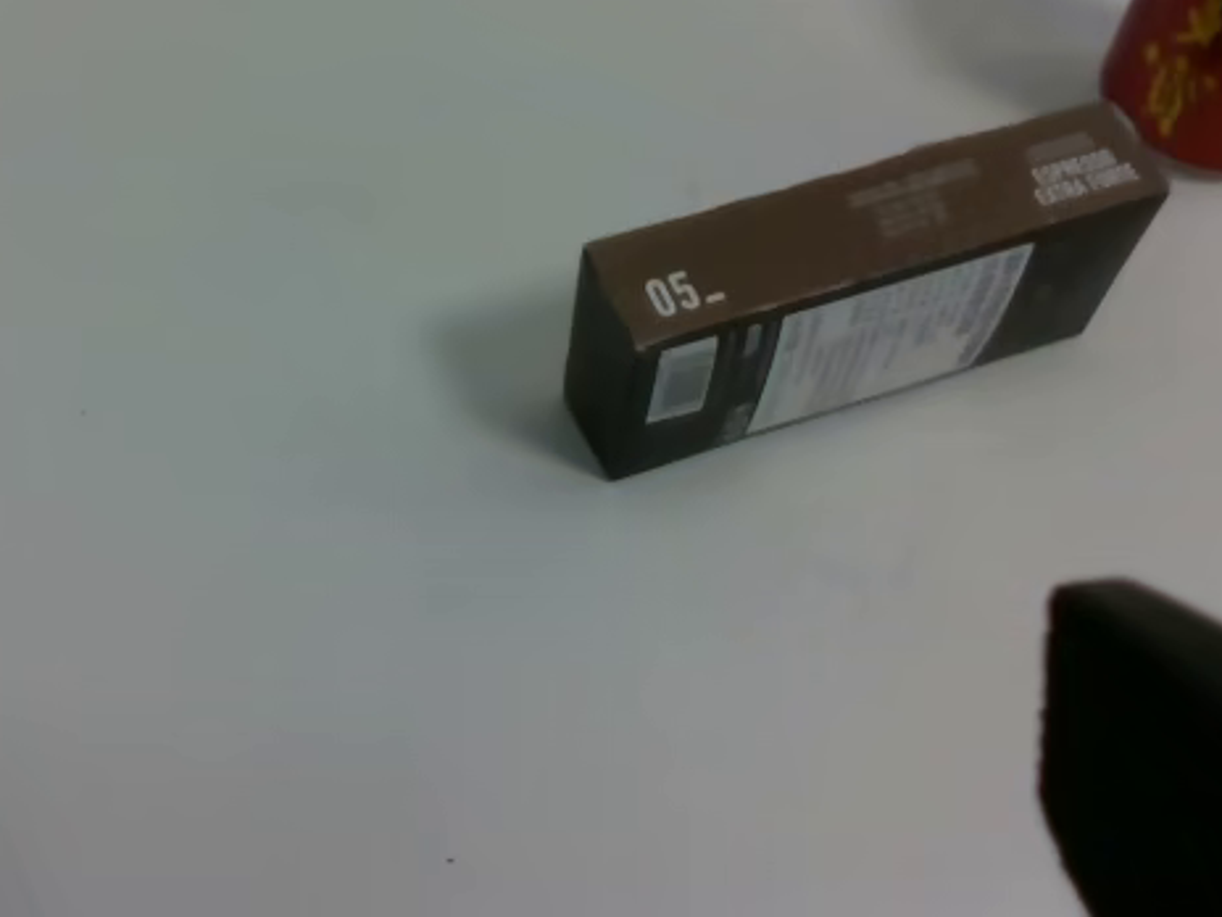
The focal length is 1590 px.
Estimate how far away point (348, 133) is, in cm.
51.0
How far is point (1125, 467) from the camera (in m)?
0.430
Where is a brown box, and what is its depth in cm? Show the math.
Position in the image: (867, 283)
Edge pixels: (564, 372), (1168, 194)
Size in pixels = √((1168 - 564)² + (372 - 194)²) = 630 px
Real size ≈ 15.9 cm
Distance from the camera = focal length × real size / size in pixels = 1590 × 15.9 / 630 = 40.1 cm
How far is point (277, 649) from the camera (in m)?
0.395
